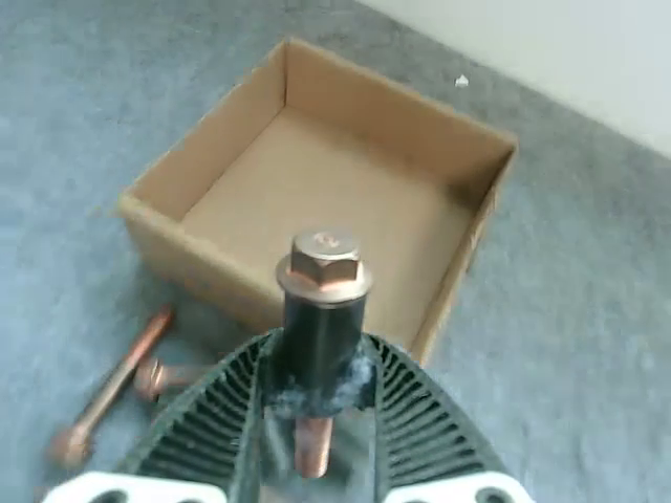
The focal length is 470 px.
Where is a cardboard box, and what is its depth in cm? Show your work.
Pixel: (199, 141)
Edges: (251, 327), (368, 71)
Apparent size = √((368 − 251)² + (327 − 71)²) = 281 px
Physical size ≈ 15.8 cm
Distance from the camera = focal length × physical size / apparent size = 470 × 15.8 / 281 = 26.4 cm
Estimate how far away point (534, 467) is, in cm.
22.4
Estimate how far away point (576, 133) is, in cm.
34.8
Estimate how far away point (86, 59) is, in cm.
32.7
